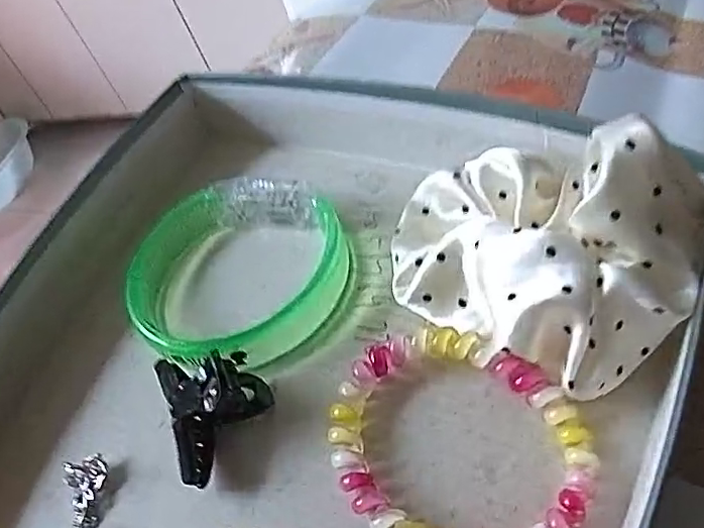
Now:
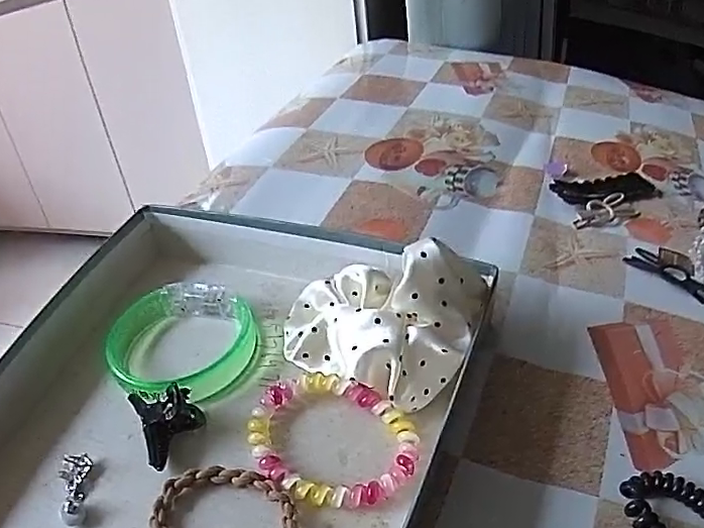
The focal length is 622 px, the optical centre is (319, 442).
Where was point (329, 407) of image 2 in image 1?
[465, 381]
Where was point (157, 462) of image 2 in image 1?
[194, 477]
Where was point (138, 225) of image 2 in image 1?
[175, 101]
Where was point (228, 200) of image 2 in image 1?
[307, 59]
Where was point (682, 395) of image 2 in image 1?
out of view
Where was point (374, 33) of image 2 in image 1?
out of view
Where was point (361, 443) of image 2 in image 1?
[517, 447]
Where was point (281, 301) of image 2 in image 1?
[386, 199]
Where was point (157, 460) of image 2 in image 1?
[194, 474]
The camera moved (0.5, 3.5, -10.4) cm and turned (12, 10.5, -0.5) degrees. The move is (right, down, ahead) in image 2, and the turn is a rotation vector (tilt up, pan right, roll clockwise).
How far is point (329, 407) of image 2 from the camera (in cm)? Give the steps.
Same point in image 1: (465, 381)
Lens distortion: small
Corrected for the turn = (465, 381) rotated by (-12, -10.5, 0.5) degrees = (348, 513)
Parallax in y = 513 - 407 = 106 px
Pixels from centre = 513 - 442 = 71 px
Depth = (focal length * move down - pixels from centre * move ahead) / parallax = (622 * 3.5 - 71 * (-10.4)) / 106 = (2177 - (-738.4)) / 106 = 2915.4 / 106 = 27.5 cm
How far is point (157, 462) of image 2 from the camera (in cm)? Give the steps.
Same point in image 1: (194, 477)
Lens distortion: small
Corrected for the turn = (194, 477) rotated by (-12, -10.5, 0.5) degrees = (61, 616)
Parallax in y = 616 - 462 = 154 px
Pixels from centre = 616 - 442 = 174 px
Depth = (focal length * move down - pixels from centre * move ahead) / parallax = (622 * 3.5 - 174 * (-10.4)) / 154 = (2177 - (-1809.6)) / 154 = 3986.6 / 154 = 25.9 cm
